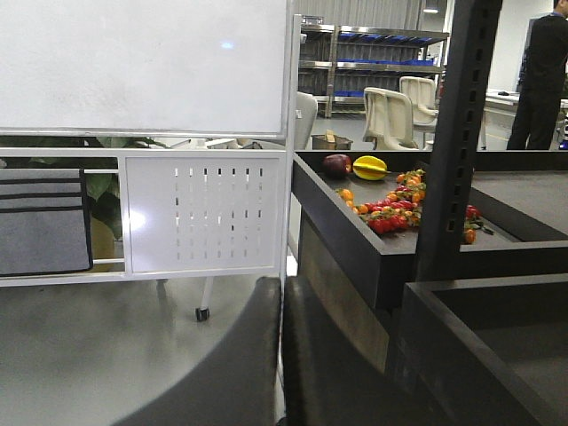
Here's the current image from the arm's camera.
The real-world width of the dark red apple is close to 8.7 centimeters.
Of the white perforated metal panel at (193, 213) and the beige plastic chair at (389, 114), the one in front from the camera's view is the white perforated metal panel.
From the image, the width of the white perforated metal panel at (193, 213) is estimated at 43.0 centimeters.
